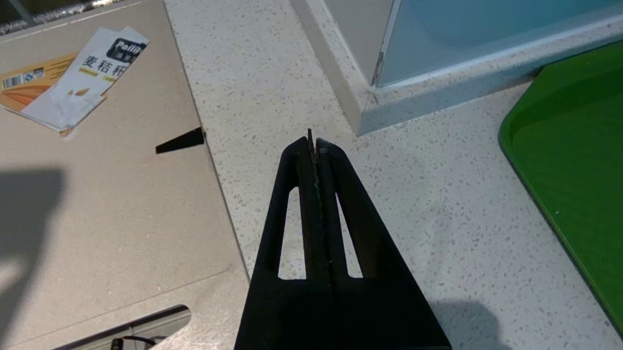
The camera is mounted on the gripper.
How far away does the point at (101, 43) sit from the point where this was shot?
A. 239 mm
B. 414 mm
B
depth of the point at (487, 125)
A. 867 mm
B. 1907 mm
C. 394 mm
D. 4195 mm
C
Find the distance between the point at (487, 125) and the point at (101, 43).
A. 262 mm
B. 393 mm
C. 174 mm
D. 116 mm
B
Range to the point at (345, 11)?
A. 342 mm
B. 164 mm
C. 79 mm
A
